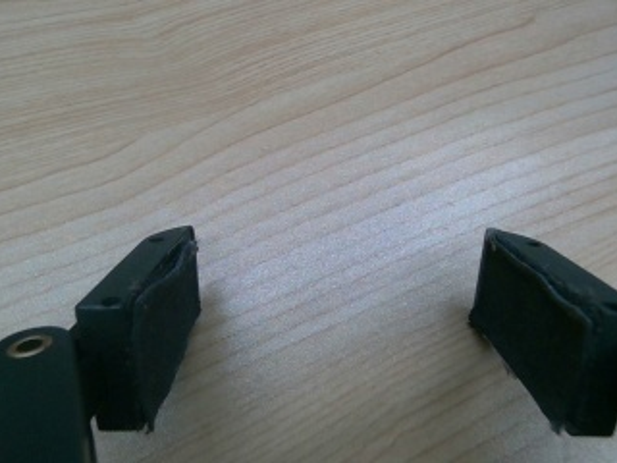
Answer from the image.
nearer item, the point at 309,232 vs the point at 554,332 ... The point at 554,332
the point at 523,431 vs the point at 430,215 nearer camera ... The point at 523,431
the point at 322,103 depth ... 5.7 inches
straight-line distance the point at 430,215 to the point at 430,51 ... 2.8 inches
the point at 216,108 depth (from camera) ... 5.5 inches
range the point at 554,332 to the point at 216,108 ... 4.6 inches
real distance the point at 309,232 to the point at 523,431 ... 2.9 inches
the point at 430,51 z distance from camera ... 6.2 inches
